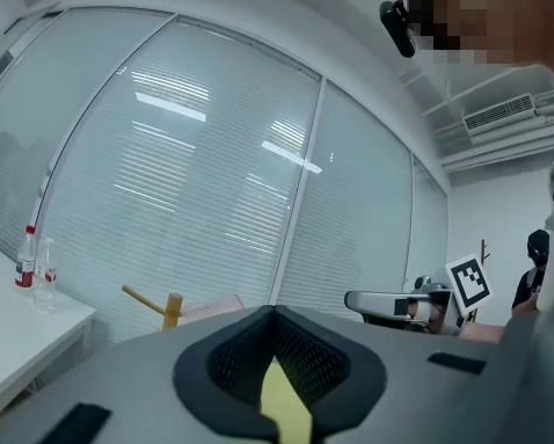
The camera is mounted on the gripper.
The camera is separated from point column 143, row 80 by 56.3 centimeters.
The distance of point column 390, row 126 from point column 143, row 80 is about 174.0 centimeters.
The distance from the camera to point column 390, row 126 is 124.1 centimeters.
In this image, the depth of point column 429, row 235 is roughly 141.0 centimeters.
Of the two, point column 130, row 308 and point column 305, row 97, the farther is point column 305, row 97.
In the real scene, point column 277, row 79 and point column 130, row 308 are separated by 136.8 centimeters, point to point.
